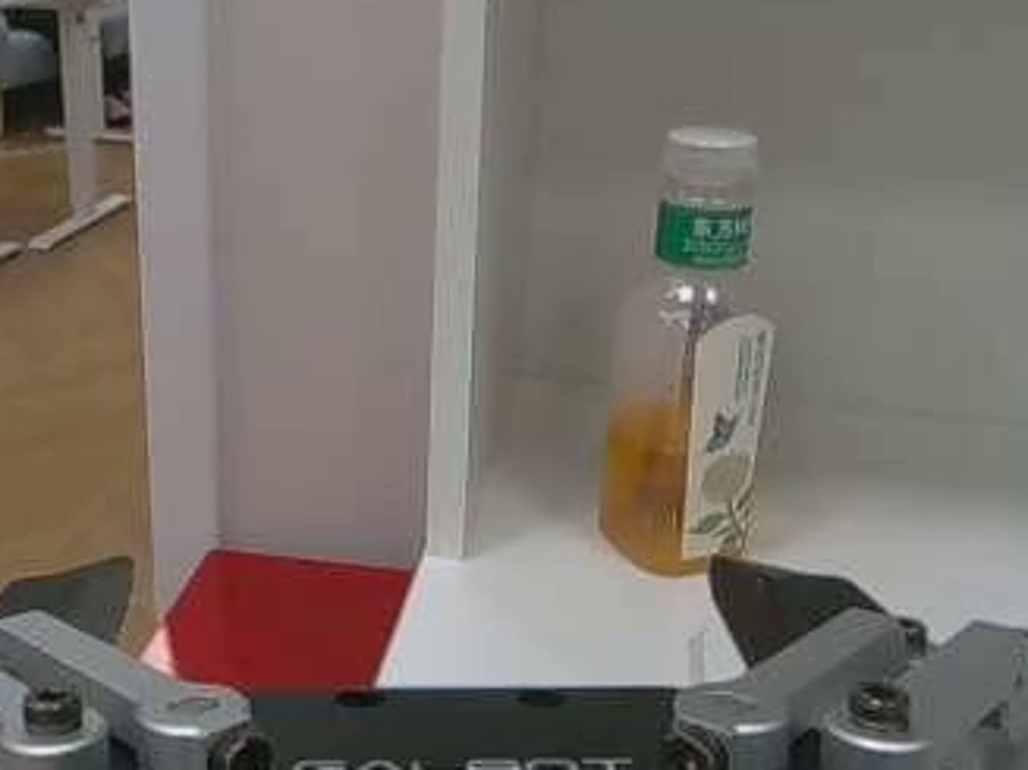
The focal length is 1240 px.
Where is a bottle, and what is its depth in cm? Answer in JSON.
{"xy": [693, 350], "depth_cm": 53.6}
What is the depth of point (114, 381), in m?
2.672
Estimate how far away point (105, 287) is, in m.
3.259
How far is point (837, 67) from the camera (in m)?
0.698
